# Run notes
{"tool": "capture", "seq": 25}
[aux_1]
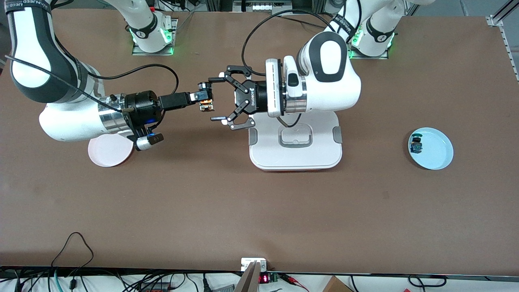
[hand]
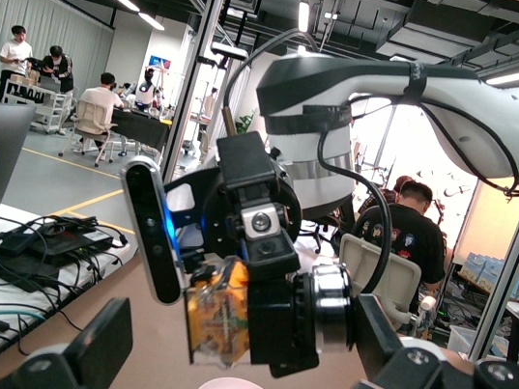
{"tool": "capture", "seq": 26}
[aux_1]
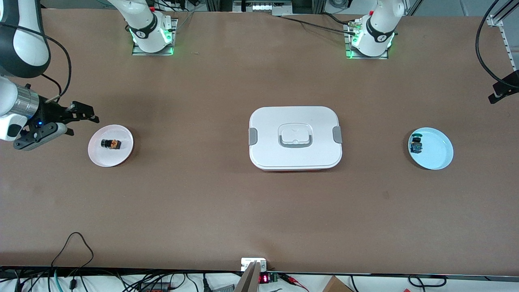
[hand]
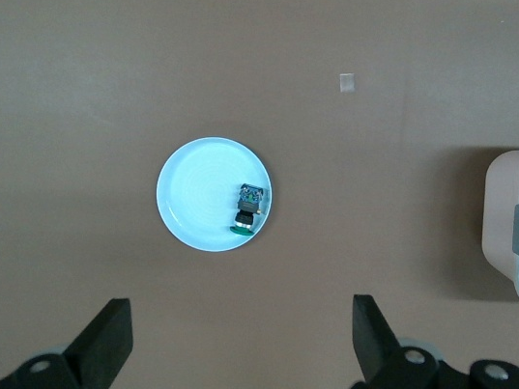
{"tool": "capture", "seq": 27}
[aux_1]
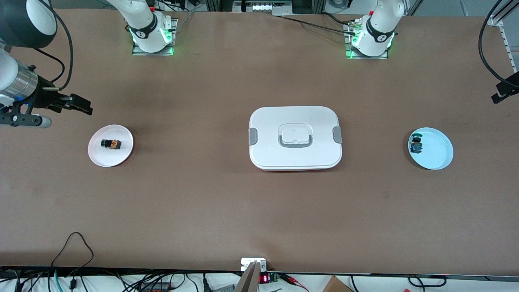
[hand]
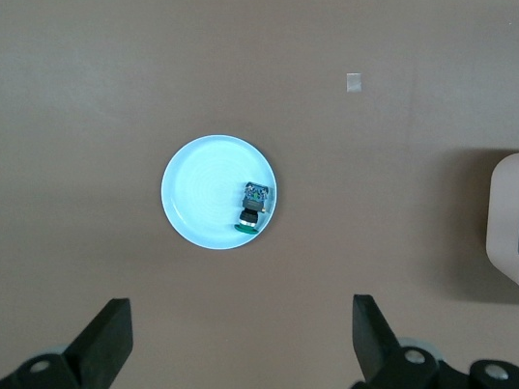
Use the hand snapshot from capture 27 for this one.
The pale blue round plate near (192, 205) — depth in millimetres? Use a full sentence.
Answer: The estimated depth of the pale blue round plate near (192, 205) from the camera is 613 mm.
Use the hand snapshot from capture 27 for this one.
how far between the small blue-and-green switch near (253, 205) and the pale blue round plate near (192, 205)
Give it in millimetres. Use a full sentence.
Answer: The Euclidean distance from the small blue-and-green switch near (253, 205) to the pale blue round plate near (192, 205) measures 105 mm.
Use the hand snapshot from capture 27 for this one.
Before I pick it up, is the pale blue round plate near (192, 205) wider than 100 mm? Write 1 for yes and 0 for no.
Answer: 1
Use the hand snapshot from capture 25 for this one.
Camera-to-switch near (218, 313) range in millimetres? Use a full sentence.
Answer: Relative to the camera, the switch near (218, 313) sits at a depth of 165 mm.
